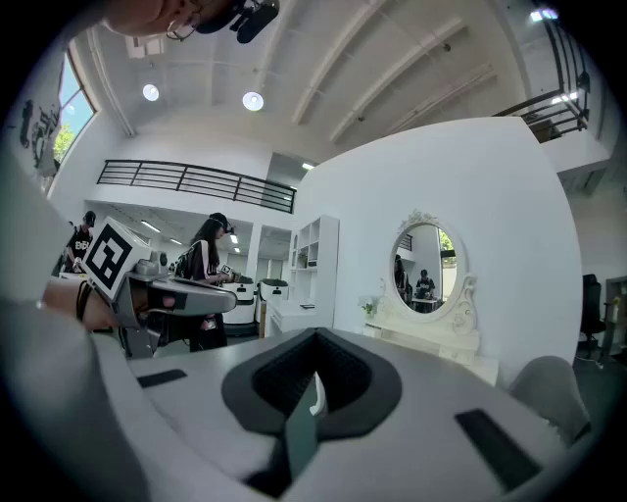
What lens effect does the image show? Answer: Fisheye distortion with dark corners
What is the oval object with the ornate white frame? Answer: A mirror
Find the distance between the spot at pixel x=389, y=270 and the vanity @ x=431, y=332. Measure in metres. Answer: Approximately 0.50 m.
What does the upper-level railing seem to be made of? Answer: Metal
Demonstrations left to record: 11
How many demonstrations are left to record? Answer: There are 11 demonstrations left to record.
